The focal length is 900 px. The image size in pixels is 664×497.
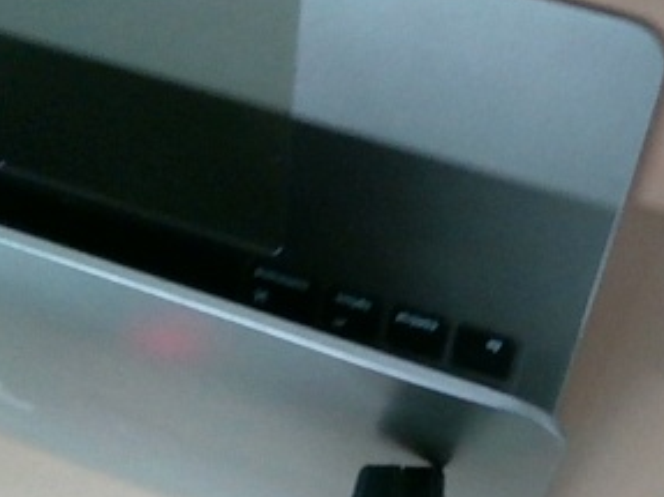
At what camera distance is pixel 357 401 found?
18.3 centimetres

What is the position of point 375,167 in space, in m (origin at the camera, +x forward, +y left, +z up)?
(0.222, -0.011, 0.020)

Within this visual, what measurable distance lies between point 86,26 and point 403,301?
0.352 ft

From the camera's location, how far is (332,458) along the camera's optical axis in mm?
214

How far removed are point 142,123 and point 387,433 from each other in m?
0.108

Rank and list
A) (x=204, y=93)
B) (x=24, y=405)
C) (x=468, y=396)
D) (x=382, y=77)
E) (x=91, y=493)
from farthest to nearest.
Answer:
(x=91, y=493), (x=24, y=405), (x=204, y=93), (x=382, y=77), (x=468, y=396)

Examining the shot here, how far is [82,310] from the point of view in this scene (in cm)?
20.3

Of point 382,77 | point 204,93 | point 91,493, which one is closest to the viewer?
point 382,77

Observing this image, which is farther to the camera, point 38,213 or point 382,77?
point 38,213

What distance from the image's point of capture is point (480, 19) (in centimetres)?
19.1

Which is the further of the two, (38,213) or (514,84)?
(38,213)

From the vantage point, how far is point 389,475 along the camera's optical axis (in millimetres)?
156

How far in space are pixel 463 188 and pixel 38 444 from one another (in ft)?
0.704

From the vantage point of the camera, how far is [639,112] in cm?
18.8

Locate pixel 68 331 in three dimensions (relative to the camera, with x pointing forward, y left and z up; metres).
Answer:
(0.214, 0.059, -0.018)

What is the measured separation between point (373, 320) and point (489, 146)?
0.066 metres

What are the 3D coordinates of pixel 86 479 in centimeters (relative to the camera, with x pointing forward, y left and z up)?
(35.5, 9.0, -8.6)

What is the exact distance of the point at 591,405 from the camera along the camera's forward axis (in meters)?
0.249

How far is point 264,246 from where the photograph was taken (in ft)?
0.817

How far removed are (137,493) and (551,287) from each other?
19.5 centimetres

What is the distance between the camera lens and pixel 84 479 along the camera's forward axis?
0.356 m

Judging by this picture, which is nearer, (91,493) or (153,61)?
(153,61)

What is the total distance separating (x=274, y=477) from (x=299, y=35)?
113 mm
